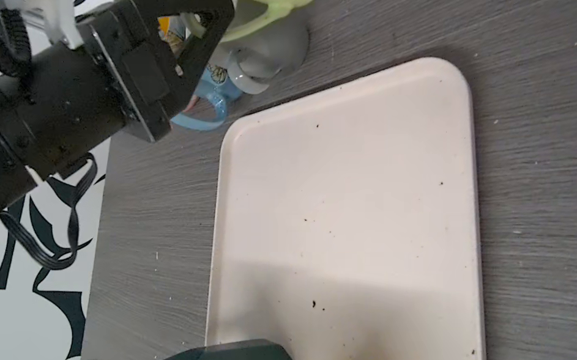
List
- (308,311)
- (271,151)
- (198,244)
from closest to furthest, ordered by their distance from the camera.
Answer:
1. (308,311)
2. (271,151)
3. (198,244)

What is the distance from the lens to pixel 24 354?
2.301ft

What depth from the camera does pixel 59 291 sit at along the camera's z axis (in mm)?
746

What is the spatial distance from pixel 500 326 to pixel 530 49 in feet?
0.510

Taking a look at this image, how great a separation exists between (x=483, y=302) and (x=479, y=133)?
9.8 cm

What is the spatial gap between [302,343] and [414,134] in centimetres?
18.3

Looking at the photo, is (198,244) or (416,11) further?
(198,244)

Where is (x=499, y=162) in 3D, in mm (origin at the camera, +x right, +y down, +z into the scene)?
(128, -11, 268)

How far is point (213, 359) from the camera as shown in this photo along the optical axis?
1.058 ft

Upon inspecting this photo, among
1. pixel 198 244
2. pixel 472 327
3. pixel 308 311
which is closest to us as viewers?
pixel 472 327

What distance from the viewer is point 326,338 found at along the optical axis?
13.35 inches

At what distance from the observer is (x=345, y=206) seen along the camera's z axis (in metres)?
0.343

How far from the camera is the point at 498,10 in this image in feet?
0.925

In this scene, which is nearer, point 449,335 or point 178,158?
point 449,335

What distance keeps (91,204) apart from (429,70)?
0.707 metres

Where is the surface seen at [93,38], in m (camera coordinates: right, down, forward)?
(-0.098, -0.066, 0.192)

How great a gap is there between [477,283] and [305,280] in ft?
0.468

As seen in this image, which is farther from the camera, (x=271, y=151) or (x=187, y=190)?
(x=187, y=190)

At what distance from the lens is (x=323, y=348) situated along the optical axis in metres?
0.340

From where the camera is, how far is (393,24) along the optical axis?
1.114 ft

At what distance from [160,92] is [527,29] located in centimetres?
22.8

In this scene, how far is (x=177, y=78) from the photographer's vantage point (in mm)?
234

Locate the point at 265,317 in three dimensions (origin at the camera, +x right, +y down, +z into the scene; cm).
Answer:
(-2.4, 11.8, 39.1)
